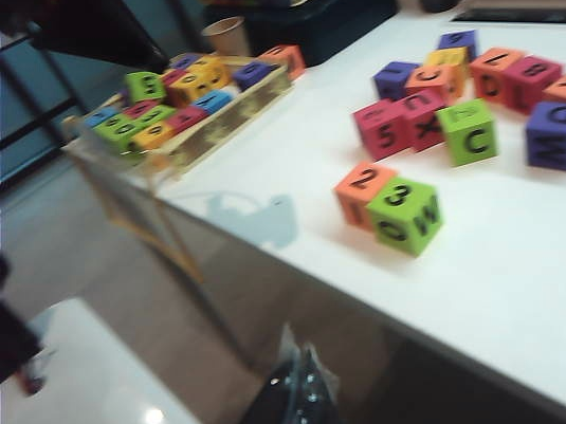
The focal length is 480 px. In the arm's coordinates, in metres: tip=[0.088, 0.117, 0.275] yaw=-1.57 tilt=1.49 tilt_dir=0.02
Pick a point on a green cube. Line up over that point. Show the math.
Green cube: pixel (405, 215)
Spot straight below the gripper: below the image
Error right in the image ≈ 0.000 m
Error up in the image ≈ 0.276 m
Image right, in the arm's axes = (cos(yaw), sin(yaw)) = (cos(-1.57), sin(-1.57)) = (0.001, -1.000)
Image up, in the arm's axes = (-sin(yaw), cos(yaw)) = (1.000, 0.001)
Move = error right × image right + error up × image up = 0.000 × (0.001, -1.000) + 0.276 × (1.000, 0.001) = (0.276, 0.000) m
New position = tip + move = (0.088, 0.117) + (0.276, 0.000) = (0.364, 0.117) m
Length of the move = √(0.276² + 0.000²) = 0.276 m
Lined up to begin with (within 0.02 m)? 0.276 ≥ 0.02, so no
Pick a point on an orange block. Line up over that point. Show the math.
Orange block: pixel (358, 188)
Spot straight below the gripper: below the image
Error right in the image ≈ -0.045 m
Error up in the image ≈ 0.328 m
Image right, in the arm's axes = (cos(yaw), sin(yaw)) = (cos(-1.57), sin(-1.57)) = (0.001, -1.000)
Image up, in the arm's axes = (-sin(yaw), cos(yaw)) = (1.000, 0.001)
Move = error right × image right + error up × image up = -0.045 × (0.001, -1.000) + 0.328 × (1.000, 0.001) = (0.328, 0.045) m
New position = tip + move = (0.088, 0.117) + (0.328, 0.045) = (0.416, 0.162) m
Length of the move = √(0.328² + 0.045²) = 0.331 m
Lined up to begin with (within 0.02 m)? 0.331 ≥ 0.02, so no
